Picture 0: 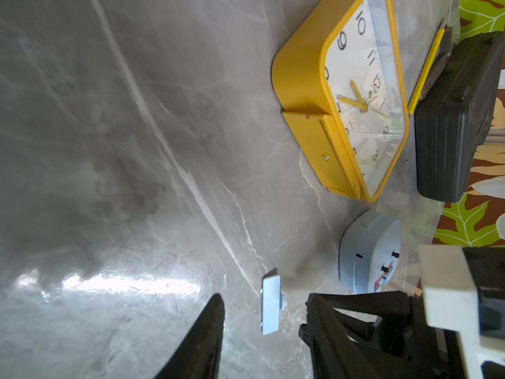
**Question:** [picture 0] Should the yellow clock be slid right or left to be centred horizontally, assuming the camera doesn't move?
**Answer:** left

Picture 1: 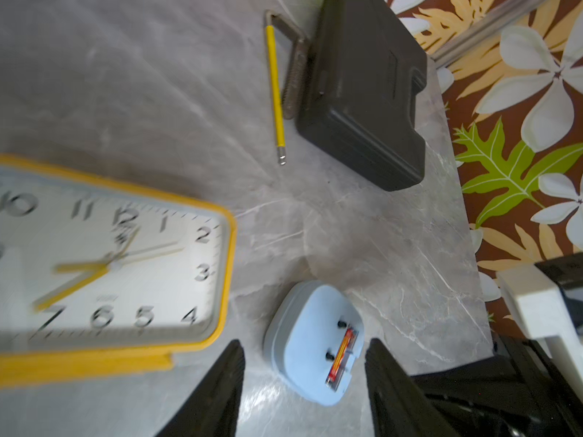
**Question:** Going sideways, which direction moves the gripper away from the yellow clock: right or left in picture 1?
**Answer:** right

